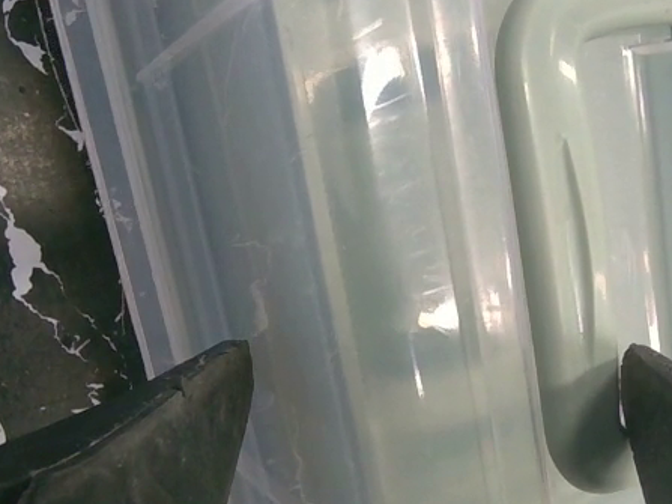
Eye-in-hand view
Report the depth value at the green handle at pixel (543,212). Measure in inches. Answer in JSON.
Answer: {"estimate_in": 5}
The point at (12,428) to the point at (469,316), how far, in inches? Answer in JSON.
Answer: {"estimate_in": 9}
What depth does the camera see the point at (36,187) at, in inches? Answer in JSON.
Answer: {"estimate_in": 11}
